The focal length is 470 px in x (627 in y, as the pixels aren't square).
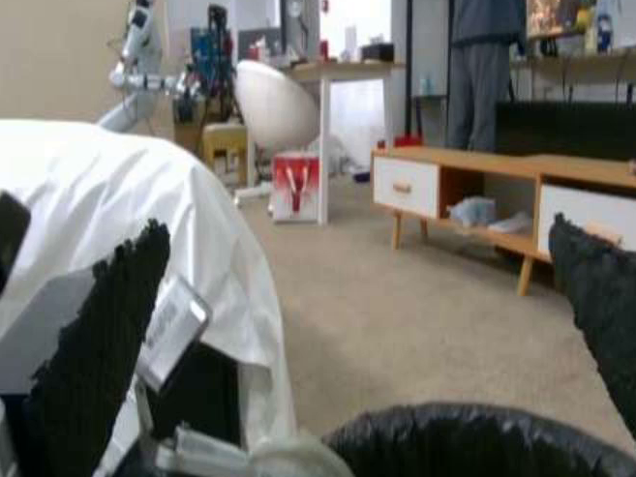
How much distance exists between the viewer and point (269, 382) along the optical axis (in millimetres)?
706

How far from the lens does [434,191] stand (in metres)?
2.069

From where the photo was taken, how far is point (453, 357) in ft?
4.168

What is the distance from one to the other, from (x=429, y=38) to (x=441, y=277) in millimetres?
2710

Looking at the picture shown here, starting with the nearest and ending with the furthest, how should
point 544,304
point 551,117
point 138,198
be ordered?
point 138,198
point 544,304
point 551,117

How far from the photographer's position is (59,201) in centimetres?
54.5

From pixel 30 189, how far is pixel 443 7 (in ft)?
13.379

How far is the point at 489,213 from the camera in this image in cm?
193.3

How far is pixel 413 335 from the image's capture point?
4.566 feet

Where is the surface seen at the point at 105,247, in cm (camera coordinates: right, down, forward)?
(-25.8, 0.8, 57.1)

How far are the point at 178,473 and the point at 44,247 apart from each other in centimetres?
42.1

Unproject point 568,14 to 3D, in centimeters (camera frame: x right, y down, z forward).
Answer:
(152.5, -102.6, 282.5)

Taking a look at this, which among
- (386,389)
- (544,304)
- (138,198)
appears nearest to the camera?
(138,198)

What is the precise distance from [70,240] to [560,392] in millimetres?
1061

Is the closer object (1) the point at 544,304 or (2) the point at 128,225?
(2) the point at 128,225

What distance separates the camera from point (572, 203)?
5.071ft

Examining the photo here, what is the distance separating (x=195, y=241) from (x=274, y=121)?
2500 millimetres

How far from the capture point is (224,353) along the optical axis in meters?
0.671

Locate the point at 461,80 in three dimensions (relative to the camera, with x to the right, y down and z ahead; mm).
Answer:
(800, -663, 2610)

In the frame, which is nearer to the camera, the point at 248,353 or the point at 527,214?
the point at 248,353

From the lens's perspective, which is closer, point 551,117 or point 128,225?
point 128,225

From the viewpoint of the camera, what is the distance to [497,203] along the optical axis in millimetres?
2018

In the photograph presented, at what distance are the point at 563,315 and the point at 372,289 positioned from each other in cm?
63.1
